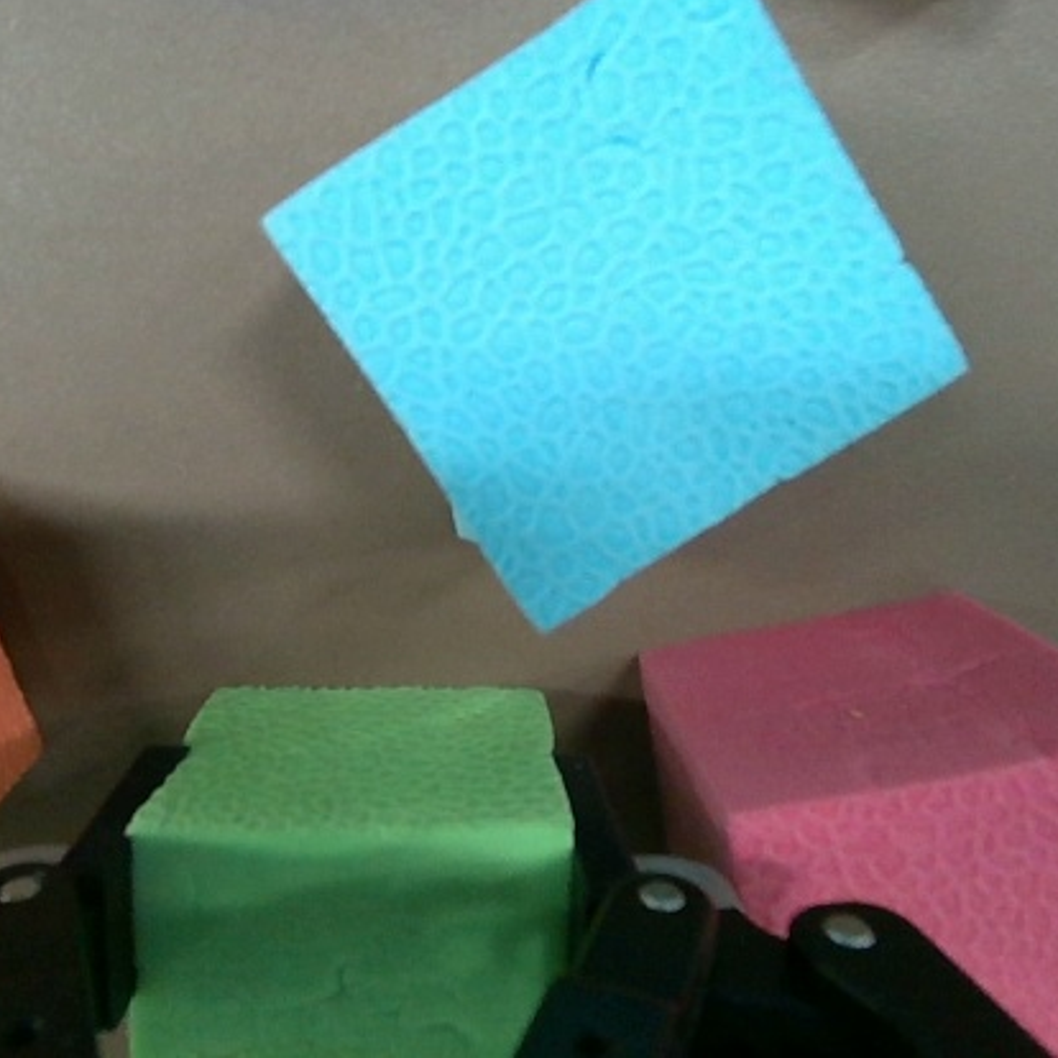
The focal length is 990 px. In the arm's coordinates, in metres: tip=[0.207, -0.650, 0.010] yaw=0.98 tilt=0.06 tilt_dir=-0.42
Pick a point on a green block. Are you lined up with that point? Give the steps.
Green block: at (356, 854)
Spot straight below the gripper: (367, 830)
Offset right in the image: about 0.002 m
Offset up in the image: about 0.019 m (measured parallel to the ground, though from here the point appears below the landing spot)
Image right, in the arm's axes = (cos(yaw), sin(yaw)) = (cos(0.98), sin(0.98)) = (0.557, 0.830)
Image up, in the arm's axes = (-sin(yaw), cos(yaw)) = (-0.830, 0.557)
Move = offset right * image right + offset up * image up = 0.002 * (0.557, 0.830) + 0.019 * (-0.830, 0.557) = (-0.015, 0.012) m
Goal = tip + move = (0.207, -0.650) + (-0.015, 0.012) = (0.192, -0.638) m
Length of the move = sqrt((-0.015)^2 + 0.012^2) = 0.019 m
Lined up (within 0.02 m)? 0.019 < 0.02, so yes
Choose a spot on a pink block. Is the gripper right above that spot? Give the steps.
Pink block: at (913, 757)
Spot straight below the gripper: (367, 830)
Offset right in the image: about 0.074 m
Offset up in the image: about 0.026 m
Image right, in the arm's axes = (cos(yaw), sin(yaw)) = (cos(0.98), sin(0.98)) = (0.557, 0.830)
Image up, in the arm's axes = (-sin(yaw), cos(yaw)) = (-0.830, 0.557)
Move = offset right * image right + offset up * image up = 0.074 * (0.557, 0.830) + 0.026 * (-0.830, 0.557) = (0.020, 0.076) m
Goal = tip + move = (0.207, -0.650) + (0.020, 0.076) = (0.227, -0.574) m
Length of the move = sqrt(0.020^2 + 0.076^2) = 0.079 m
Lined up (within 0.02 m)? 0.079 >= 0.02, so no
